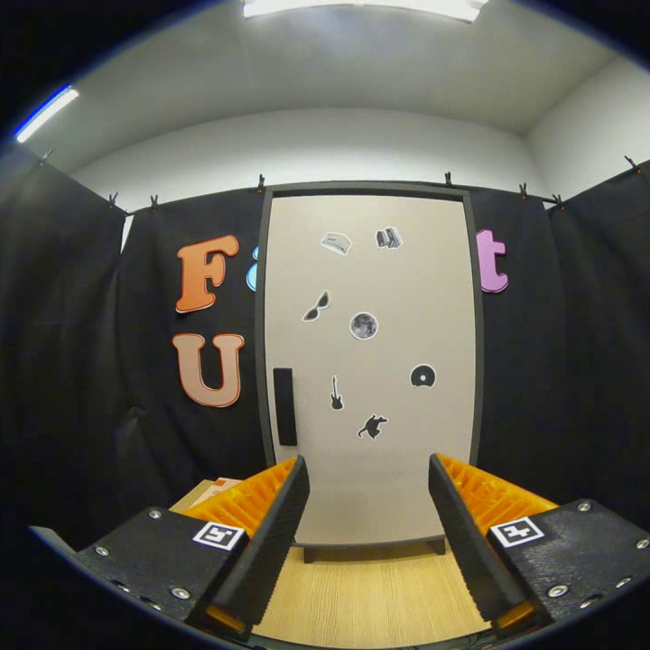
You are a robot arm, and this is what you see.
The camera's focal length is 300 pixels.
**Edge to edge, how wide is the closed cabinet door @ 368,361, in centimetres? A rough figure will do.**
Approximately 41 cm

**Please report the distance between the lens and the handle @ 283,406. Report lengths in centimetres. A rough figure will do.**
Approximately 47 cm

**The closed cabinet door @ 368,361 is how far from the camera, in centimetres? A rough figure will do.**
Approximately 51 cm

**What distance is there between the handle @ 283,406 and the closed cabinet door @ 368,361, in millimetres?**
Approximately 171 mm

